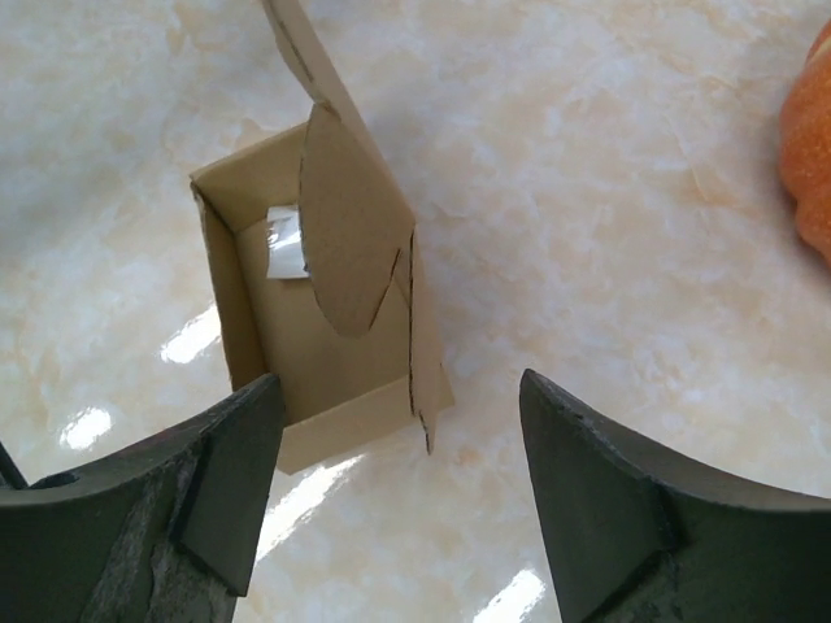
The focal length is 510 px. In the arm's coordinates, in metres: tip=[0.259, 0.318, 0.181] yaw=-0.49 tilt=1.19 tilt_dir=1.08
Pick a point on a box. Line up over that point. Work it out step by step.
Box: at (365, 282)
Where the gripper would land: (404, 434)
Gap right in the picture ≈ -0.010 m
Gap up in the picture ≈ 0.022 m
Picture right, in the arm's axes = (cos(yaw), sin(yaw)) = (cos(-0.49), sin(-0.49)) = (0.882, -0.471)
Picture up, in the arm's axes = (-sin(yaw), cos(yaw)) = (0.471, 0.882)
Move = gap right × picture right + gap up × picture up = -0.010 × (0.882, -0.471) + 0.022 × (0.471, 0.882) = (0.002, 0.024) m
New position = tip + move = (0.259, 0.318) + (0.002, 0.024) = (0.261, 0.342) m
Distance to move = √(0.002² + 0.024²) = 0.024 m
Already lined up (within 0.02 m)? 0.024 ≥ 0.02, so no
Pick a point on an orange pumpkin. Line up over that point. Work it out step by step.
Orange pumpkin: at (806, 109)
Where the gripper would land: (404, 434)
Gap right in the picture ≈ 0.228 m
Gap up in the picture ≈ 0.175 m
Picture right, in the arm's axes = (cos(yaw), sin(yaw)) = (cos(-0.49), sin(-0.49)) = (0.882, -0.471)
Picture up, in the arm's axes = (-sin(yaw), cos(yaw)) = (0.471, 0.882)
Move = gap right × picture right + gap up × picture up = 0.228 × (0.882, -0.471) + 0.175 × (0.471, 0.882) = (0.284, 0.047) m
New position = tip + move = (0.259, 0.318) + (0.284, 0.047) = (0.543, 0.365) m
Distance to move = √(0.284² + 0.047²) = 0.288 m
Already lined up (within 0.02 m)? 0.288 ≥ 0.02, so no
